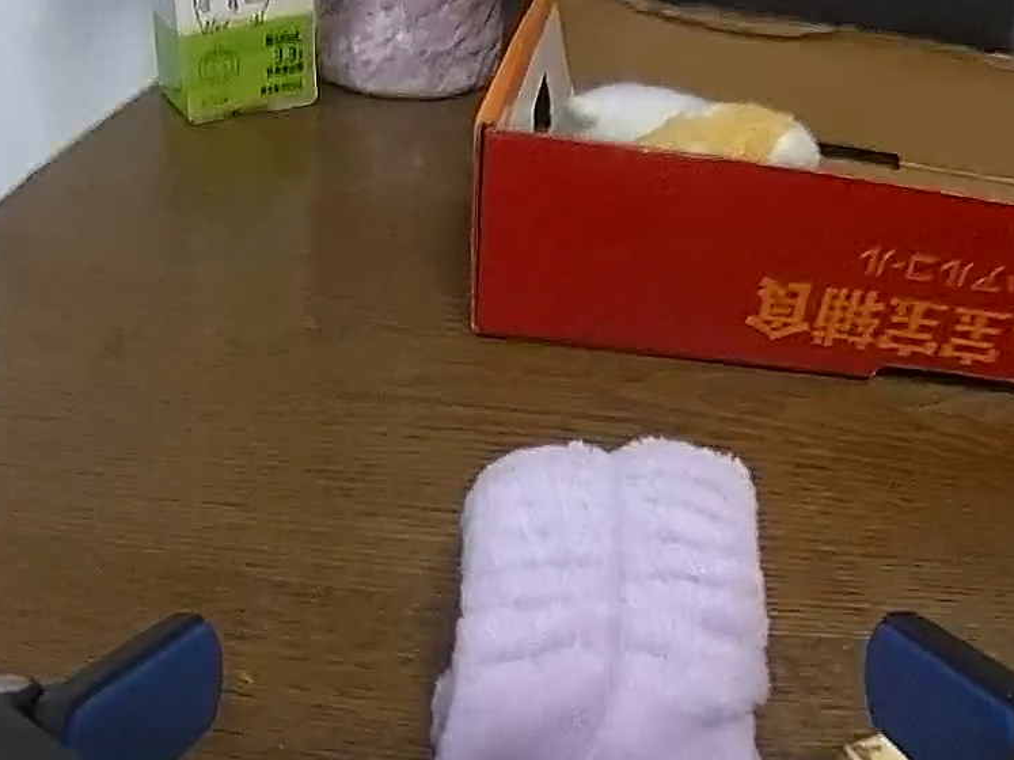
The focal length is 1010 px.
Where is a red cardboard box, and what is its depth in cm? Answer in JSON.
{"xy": [902, 296], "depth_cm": 30.1}
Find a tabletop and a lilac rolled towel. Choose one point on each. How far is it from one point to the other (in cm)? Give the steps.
Tabletop: pixel (116, 405), depth ≈ 28.3 cm
Lilac rolled towel: pixel (610, 664), depth ≈ 15.3 cm
Offset in the image plane ≈ 14.2 cm
Depth offset = 28.3 − 15.3 = 13.0 cm
Straight-line distance = √(offset in the image plane² + depth offset²) = √(14.2² + 13.0²) = 19.3 cm
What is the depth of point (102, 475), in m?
0.26
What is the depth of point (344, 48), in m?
0.52
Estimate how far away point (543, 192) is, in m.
0.29
